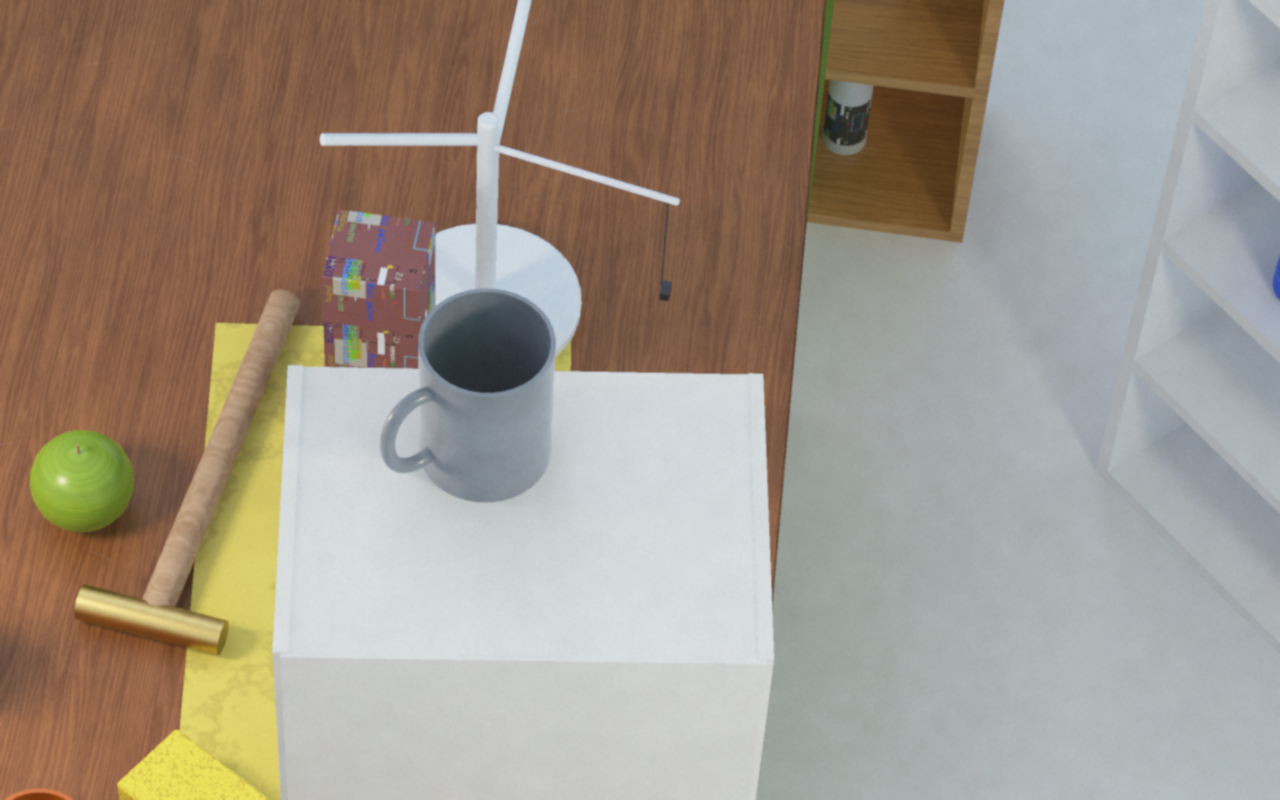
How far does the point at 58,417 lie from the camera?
2.995m

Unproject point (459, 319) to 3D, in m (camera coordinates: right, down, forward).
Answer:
(-0.113, -0.050, 2.441)

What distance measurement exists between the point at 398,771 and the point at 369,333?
0.472 m

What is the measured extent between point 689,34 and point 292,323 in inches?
17.75

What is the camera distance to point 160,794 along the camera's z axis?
2753 millimetres

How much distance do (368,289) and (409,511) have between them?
1.322 feet

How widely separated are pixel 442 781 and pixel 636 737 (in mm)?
134

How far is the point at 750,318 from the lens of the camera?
3083 millimetres

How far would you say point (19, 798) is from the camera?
2686 mm

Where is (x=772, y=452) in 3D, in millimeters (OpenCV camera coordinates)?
(102, 40, 3006)

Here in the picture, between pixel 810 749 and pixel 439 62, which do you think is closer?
pixel 439 62

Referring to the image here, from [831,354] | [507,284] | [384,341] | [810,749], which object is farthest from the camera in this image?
[831,354]

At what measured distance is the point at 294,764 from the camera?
2489mm

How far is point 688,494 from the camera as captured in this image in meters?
2.477

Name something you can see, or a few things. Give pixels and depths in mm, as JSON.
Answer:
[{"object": "mug", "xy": [477, 426], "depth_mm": 2402}]

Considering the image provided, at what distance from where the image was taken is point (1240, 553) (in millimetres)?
3893

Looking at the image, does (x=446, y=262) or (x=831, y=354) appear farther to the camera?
(x=831, y=354)

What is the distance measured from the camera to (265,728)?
9.301 ft
